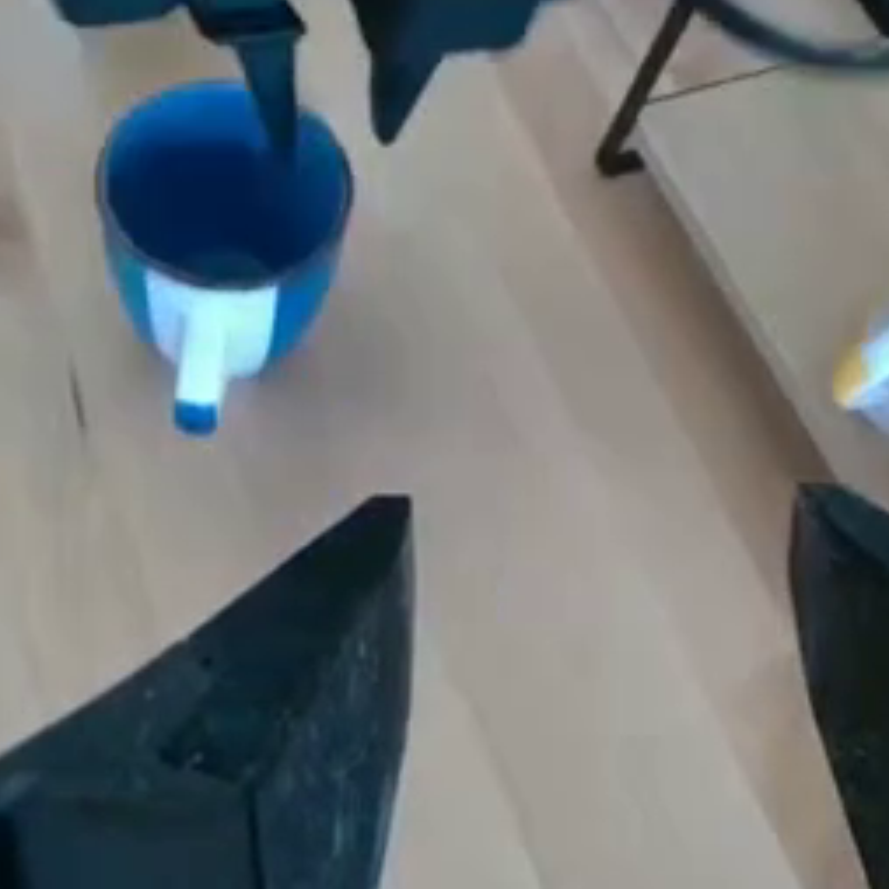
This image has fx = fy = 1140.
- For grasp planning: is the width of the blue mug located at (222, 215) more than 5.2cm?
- yep
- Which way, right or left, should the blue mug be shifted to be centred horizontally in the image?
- right
